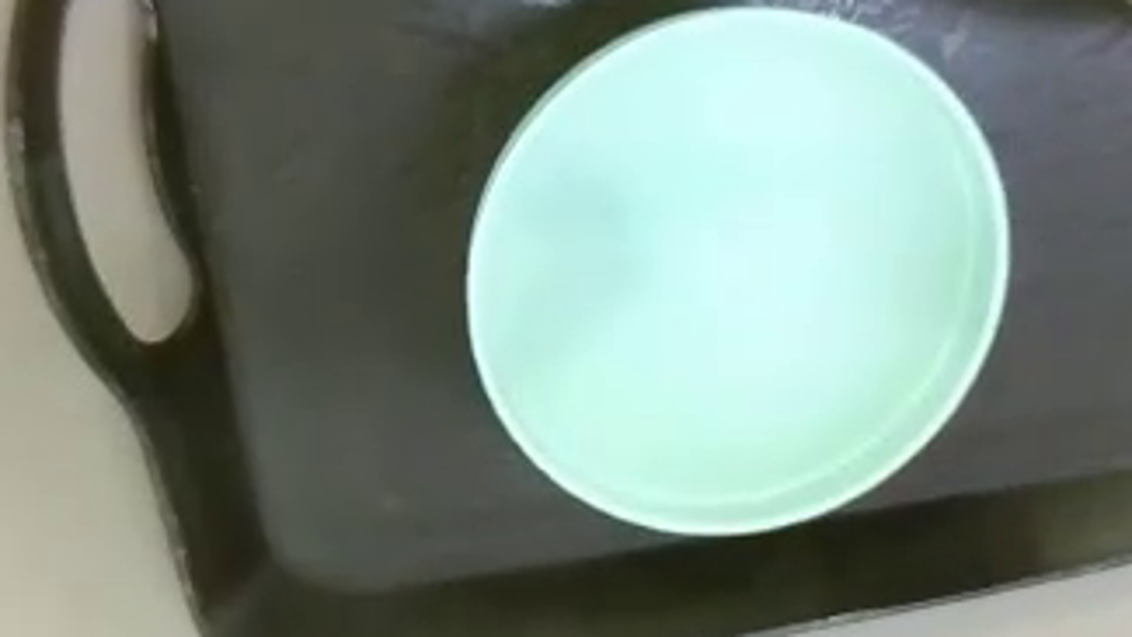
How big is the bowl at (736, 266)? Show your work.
Physical span ≈ 11.6 cm
Edge pixels: (464, 271), (1008, 271)
Apparent span = 1008 - 464 = 544 px
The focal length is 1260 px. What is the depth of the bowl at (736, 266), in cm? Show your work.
Distance = focal length * physical span / apparent span = 1260 * 11.6 / 544 = 26.9 cm
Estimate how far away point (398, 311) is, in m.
0.306
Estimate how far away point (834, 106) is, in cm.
25.5
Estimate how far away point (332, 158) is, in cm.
28.8
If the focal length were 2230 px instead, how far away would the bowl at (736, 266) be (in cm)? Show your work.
Distance = focal length * physical span / apparent span = 2230 * 11.6 / 544 = 47.6 cm
